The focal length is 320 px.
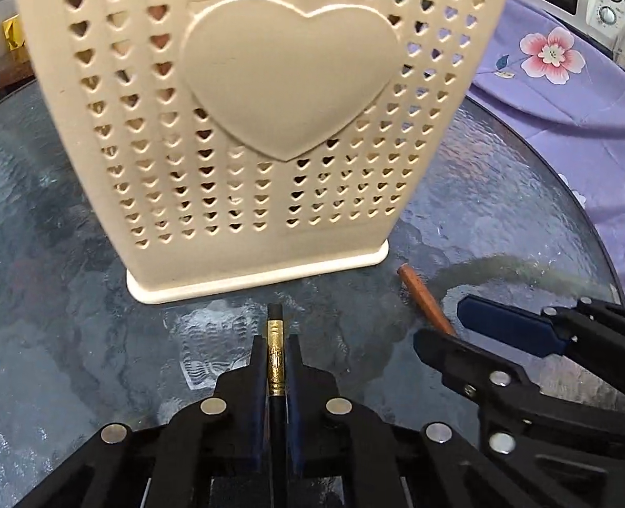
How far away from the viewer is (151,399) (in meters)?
0.107

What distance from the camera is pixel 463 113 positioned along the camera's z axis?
34.3 cm

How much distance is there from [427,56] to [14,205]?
25.3cm

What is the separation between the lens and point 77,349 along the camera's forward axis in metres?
0.111

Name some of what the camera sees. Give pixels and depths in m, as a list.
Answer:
- black chopstick (276, 412): 0.109 m

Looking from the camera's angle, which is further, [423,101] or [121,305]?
[121,305]

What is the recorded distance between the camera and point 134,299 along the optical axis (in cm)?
13.2

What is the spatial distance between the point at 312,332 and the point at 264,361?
0.129ft

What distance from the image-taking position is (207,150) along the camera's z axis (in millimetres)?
84

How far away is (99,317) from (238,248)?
0.075 metres

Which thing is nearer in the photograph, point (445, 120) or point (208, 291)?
point (445, 120)

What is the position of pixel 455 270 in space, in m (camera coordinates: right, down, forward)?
(0.085, 0.009, 0.178)

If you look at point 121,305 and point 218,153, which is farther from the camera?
point 121,305

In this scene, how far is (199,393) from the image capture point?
113 millimetres

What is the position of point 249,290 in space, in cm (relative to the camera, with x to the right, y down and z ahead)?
(-2.9, 1.7, 14.6)

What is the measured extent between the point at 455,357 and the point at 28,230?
23.9 centimetres

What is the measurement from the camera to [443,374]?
10.9cm

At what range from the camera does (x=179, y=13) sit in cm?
4.9
